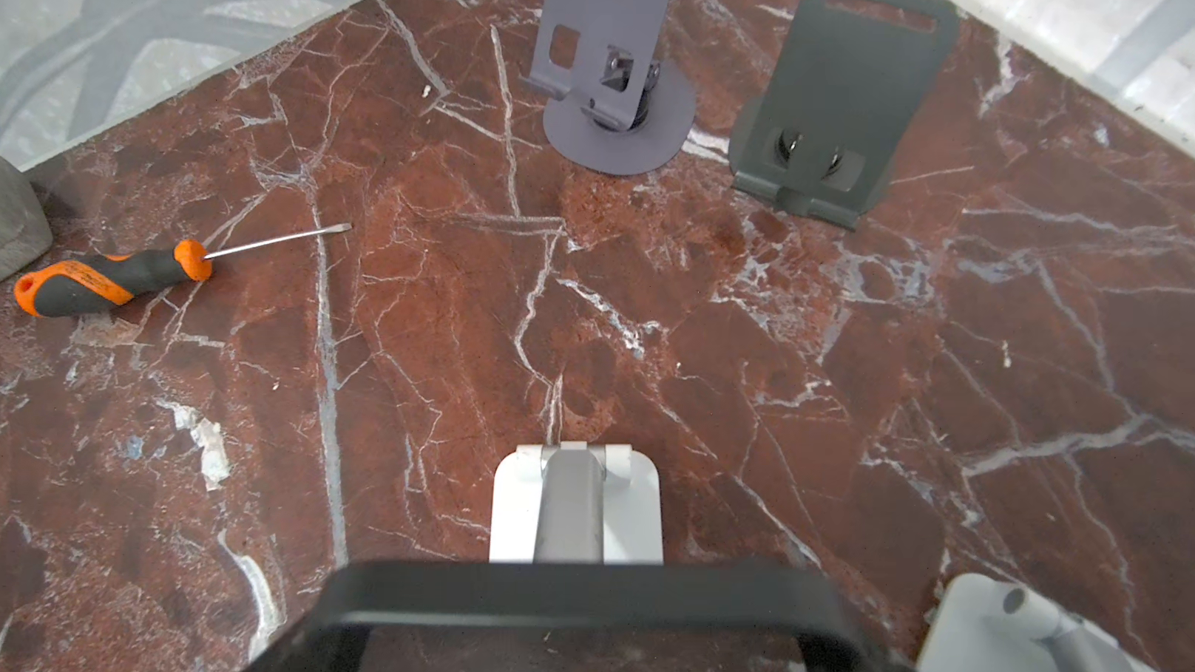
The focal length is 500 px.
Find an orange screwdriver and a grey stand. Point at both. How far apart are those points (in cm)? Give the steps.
Orange screwdriver: at (93, 282), depth ≈ 23.5 cm
Grey stand: at (818, 134), depth ≈ 21.9 cm
Difference across the image ≈ 33.9 cm
Depth difference = 23.5 − 21.9 = 1.6 cm
Distance = √(difference across the image² + depth difference²) = √(33.9² + 1.6²) = 33.9 cm
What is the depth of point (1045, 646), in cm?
16.2
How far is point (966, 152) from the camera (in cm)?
26.0
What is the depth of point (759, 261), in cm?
24.3
